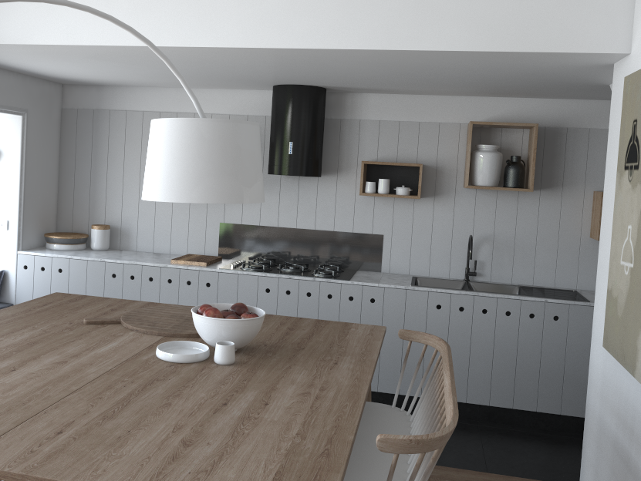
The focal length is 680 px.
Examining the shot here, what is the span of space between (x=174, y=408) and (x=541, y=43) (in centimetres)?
240

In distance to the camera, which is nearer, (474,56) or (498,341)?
(474,56)

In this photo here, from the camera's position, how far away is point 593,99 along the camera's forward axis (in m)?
5.03

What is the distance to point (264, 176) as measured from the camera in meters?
5.51

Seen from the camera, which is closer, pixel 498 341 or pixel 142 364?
pixel 142 364

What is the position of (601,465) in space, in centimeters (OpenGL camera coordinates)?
(132, -105, -336)

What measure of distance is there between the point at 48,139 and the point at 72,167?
316 mm

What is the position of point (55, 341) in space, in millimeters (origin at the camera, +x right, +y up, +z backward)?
(-1106, -425, -2814)

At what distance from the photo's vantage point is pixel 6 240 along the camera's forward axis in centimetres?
532

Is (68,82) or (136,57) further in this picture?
(68,82)

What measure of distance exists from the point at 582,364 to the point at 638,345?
2.11 m

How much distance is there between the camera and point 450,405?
2.24 metres

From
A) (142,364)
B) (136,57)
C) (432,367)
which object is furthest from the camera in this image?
(432,367)

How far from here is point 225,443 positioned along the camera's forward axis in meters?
1.93

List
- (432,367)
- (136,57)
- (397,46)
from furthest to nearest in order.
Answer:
(432,367), (136,57), (397,46)

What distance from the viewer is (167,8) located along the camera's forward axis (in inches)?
141

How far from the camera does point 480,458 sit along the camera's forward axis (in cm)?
423

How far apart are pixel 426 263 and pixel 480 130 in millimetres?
1094

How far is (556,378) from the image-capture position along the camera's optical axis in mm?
4746

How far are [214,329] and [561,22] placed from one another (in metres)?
2.17

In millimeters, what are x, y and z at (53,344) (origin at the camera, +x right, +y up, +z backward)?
(-1101, -429, -2777)

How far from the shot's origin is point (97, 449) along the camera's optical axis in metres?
1.82

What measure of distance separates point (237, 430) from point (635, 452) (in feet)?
5.71
